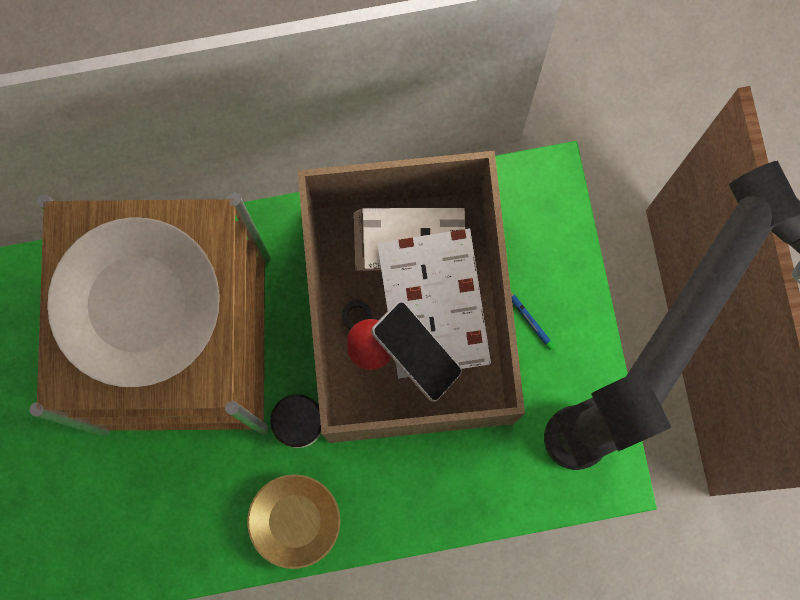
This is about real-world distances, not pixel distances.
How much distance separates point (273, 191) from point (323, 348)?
102.6cm

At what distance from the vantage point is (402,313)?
205.7 centimetres

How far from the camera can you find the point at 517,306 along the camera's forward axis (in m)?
2.253

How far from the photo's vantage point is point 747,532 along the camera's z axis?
295.5 cm

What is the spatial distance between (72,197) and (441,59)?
35.09 inches

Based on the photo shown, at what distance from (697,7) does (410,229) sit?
1.345 meters

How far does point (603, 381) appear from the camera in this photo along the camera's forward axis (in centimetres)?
224.3

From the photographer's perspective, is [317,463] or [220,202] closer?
[220,202]

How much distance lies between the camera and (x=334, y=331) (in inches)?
88.81

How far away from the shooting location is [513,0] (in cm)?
222.6

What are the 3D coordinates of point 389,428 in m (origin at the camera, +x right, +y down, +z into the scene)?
(-0.016, 0.191, 2.038)

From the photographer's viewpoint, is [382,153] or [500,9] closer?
[500,9]

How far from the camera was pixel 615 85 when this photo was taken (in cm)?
311.9

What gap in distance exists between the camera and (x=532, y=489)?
87.22 inches

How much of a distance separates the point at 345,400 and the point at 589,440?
1.473 feet

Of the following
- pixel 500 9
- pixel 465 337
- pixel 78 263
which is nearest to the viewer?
pixel 78 263

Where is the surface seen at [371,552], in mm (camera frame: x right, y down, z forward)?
(-46, 405, 2200)
